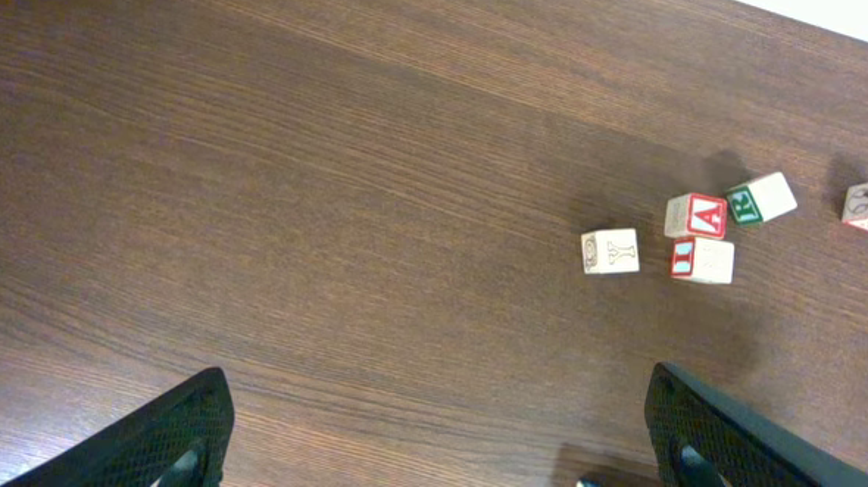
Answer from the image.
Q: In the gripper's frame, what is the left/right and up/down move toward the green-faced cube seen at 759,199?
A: 240 millimetres right, 69 millimetres down
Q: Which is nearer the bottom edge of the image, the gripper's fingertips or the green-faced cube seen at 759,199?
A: the gripper's fingertips
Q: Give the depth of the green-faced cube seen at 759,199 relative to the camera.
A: 357 millimetres
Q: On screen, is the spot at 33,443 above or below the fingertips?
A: below
